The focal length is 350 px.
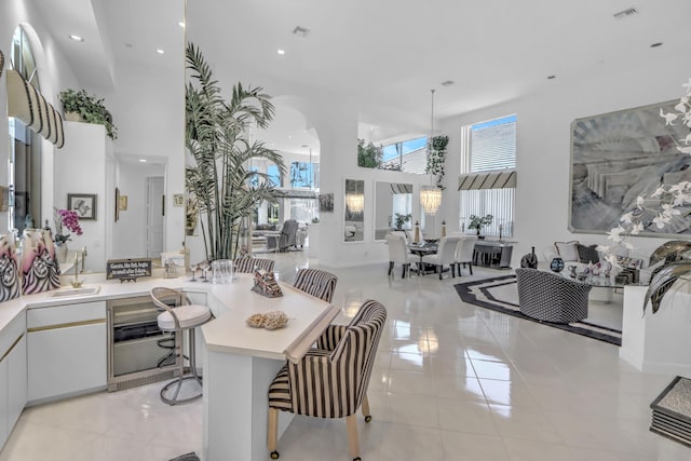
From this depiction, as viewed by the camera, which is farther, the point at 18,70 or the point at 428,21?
the point at 428,21

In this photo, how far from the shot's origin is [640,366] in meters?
3.32

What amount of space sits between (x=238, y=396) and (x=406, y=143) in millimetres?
10878

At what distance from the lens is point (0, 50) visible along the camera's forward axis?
2.41 metres

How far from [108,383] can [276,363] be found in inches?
63.0

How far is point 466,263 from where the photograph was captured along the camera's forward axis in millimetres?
8758

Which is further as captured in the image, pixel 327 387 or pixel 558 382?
pixel 558 382

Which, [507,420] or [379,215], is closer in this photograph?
[507,420]

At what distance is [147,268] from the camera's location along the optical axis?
326cm

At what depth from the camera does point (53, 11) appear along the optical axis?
315 cm

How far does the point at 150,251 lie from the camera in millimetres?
3361

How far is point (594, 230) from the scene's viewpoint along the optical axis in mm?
7344

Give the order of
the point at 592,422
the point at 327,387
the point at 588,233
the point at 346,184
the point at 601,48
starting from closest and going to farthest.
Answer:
the point at 327,387, the point at 592,422, the point at 601,48, the point at 588,233, the point at 346,184

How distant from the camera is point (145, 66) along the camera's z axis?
3.44 metres

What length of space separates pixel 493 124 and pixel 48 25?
9.21m

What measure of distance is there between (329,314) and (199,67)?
10.2ft

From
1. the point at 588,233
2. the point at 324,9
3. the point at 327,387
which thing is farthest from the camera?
the point at 588,233

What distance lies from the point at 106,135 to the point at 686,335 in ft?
18.1

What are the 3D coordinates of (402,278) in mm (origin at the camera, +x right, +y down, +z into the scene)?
(1243, 1042, 7773)

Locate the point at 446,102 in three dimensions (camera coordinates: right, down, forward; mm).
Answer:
(2561, -3260, 8992)

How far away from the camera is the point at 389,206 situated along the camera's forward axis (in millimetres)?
10016

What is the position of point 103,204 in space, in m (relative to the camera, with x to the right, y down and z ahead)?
(-2.09, -0.22, 3.06)

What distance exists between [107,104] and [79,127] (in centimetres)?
34
